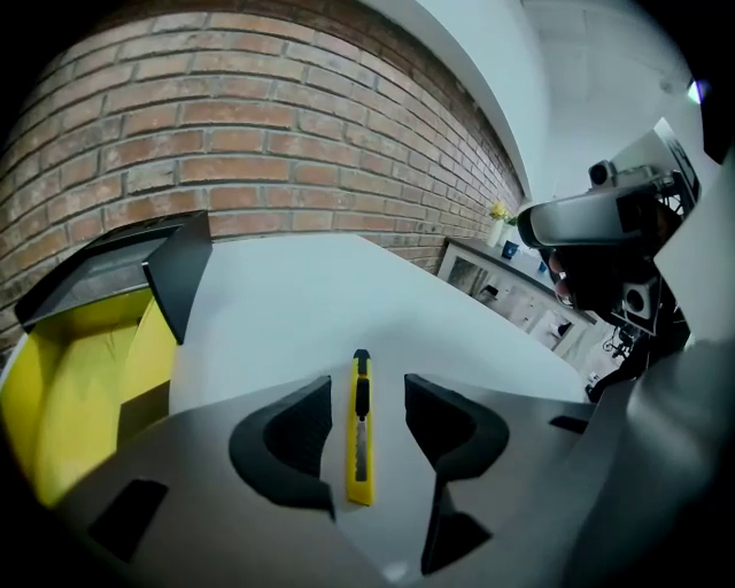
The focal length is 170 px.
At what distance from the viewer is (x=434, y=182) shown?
60.2 cm

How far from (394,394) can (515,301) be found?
3.068m

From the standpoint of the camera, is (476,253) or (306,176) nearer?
(306,176)

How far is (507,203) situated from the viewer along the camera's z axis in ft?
4.228

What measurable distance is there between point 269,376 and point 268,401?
0.019m

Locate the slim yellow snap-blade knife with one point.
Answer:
(360, 430)

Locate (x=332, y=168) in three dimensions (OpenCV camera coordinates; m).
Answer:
(-0.089, -0.311, 0.372)

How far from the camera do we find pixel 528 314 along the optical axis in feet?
6.522

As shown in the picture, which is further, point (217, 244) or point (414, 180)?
point (414, 180)

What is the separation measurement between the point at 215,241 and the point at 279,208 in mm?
162

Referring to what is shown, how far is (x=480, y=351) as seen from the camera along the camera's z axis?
167mm

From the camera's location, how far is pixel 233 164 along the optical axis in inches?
9.64

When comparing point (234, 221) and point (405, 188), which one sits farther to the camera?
point (405, 188)

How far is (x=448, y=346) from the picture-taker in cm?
16.9

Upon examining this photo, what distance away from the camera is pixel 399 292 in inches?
9.73

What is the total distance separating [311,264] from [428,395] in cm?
25.7

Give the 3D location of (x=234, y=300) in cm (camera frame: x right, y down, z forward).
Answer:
(-15.2, 0.8, 16.9)

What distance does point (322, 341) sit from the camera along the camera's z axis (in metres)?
0.149
